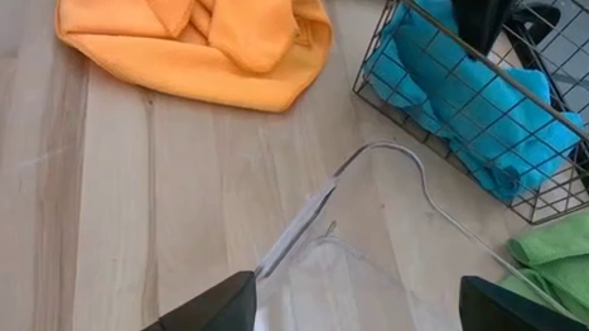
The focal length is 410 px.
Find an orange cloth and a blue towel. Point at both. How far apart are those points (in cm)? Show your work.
Orange cloth: pixel (215, 44), depth ≈ 35.1 cm
Blue towel: pixel (428, 81), depth ≈ 37.4 cm
Gap across the image ≈ 19.1 cm
Depth gap = 37.4 - 35.1 = 2.3 cm
Distance = √(gap across the image² + depth gap²) = √(19.1² + 2.3²) = 19.2 cm
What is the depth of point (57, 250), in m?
0.250
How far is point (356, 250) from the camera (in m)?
0.332
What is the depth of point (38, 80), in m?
0.296
